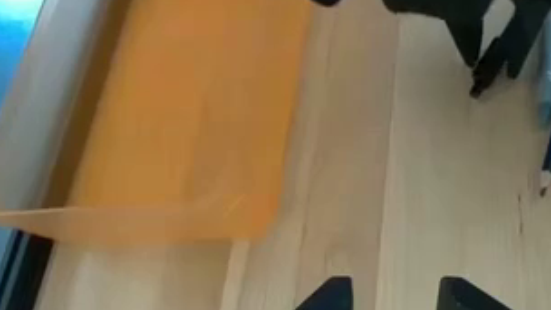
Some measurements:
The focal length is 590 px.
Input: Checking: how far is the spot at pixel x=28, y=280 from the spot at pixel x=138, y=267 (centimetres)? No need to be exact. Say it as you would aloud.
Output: Eight centimetres.
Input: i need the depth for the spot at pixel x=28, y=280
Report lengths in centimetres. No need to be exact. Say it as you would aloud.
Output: Forty-one centimetres.
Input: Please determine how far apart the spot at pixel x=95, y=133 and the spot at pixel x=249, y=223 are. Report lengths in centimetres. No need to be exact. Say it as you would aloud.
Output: Eighteen centimetres.
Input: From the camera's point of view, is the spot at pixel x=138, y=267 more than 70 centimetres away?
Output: No.
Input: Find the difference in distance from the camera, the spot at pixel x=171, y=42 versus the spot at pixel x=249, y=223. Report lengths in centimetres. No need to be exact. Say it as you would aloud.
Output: Thirteen centimetres.
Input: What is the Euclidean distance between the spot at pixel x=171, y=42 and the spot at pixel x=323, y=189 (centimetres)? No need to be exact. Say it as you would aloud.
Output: Twenty centimetres.
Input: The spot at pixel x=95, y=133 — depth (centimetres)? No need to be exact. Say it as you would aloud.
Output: Forty-seven centimetres.
